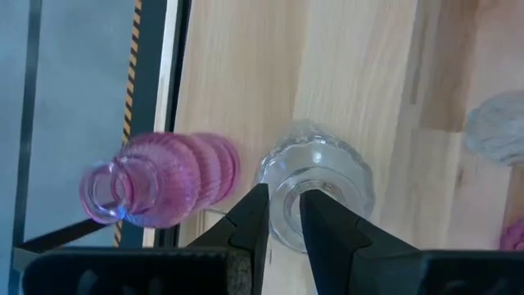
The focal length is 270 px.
Relative to the end effector, the ribbed pink vase falls on the left.
From the viewpoint of this photo, the ribbed pink vase is 5.9 in away.
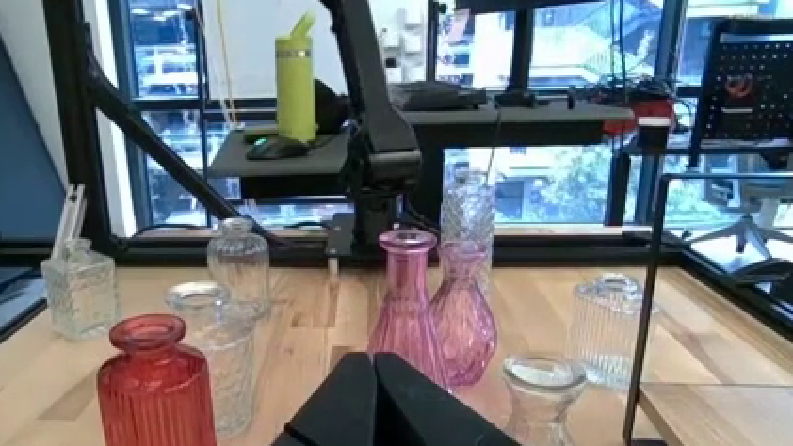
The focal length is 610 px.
Relative to the end effector, the red vase at (151, 382) falls on the left.
From the viewpoint of this photo, the ribbed pink vase at (404, 334) is 15.1 in away.
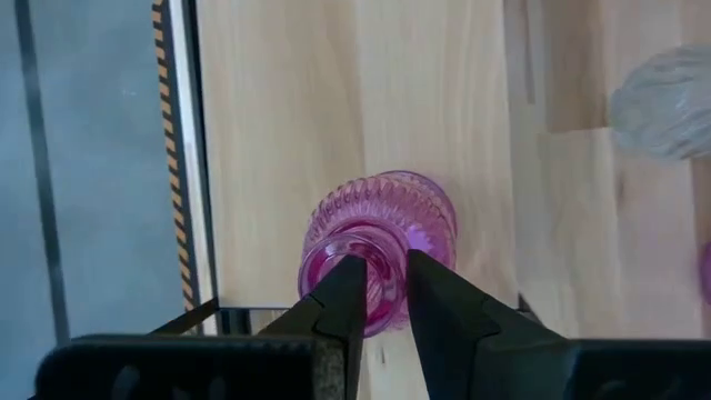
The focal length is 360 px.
From the viewpoint of this photo, the ribbed pink vase is 4.7 in away.
